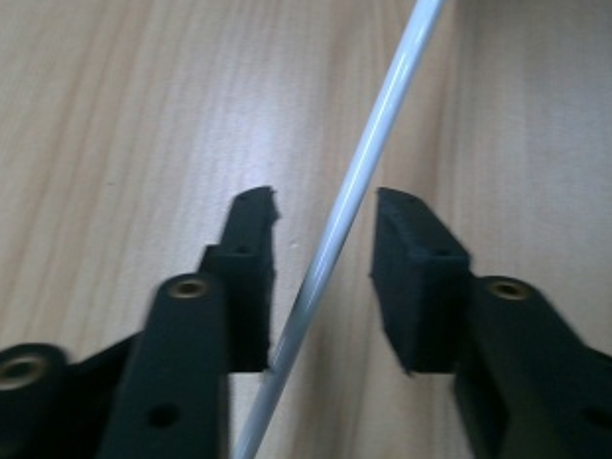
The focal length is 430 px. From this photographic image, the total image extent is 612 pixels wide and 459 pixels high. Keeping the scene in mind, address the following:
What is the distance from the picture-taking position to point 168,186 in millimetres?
152

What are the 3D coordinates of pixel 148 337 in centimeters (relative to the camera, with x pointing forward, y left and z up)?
(6.3, 2.3, -1.6)

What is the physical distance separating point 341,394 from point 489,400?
0.211 ft

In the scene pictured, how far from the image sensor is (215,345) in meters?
0.06

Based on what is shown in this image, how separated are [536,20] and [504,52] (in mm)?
19

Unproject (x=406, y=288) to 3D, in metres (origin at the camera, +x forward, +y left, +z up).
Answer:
(0.082, -0.019, -0.011)

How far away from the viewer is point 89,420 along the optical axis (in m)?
0.06

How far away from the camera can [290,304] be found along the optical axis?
136 millimetres

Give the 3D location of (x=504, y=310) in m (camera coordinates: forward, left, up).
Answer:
(0.070, -0.032, -0.013)

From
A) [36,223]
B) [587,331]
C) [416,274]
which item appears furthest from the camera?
[36,223]

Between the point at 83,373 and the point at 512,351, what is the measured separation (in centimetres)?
6.4

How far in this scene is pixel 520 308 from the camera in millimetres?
71

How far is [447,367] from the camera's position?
0.269ft

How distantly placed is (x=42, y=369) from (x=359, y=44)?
151 mm

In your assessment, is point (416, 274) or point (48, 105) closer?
point (416, 274)

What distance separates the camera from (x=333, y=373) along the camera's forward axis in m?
0.13

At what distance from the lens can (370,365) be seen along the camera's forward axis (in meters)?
0.13

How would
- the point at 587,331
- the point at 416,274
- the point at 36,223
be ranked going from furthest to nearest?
the point at 36,223
the point at 587,331
the point at 416,274

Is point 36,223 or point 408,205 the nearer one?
point 408,205

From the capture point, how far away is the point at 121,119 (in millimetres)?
161

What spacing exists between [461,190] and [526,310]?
0.08 m

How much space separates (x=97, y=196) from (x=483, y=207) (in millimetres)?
135
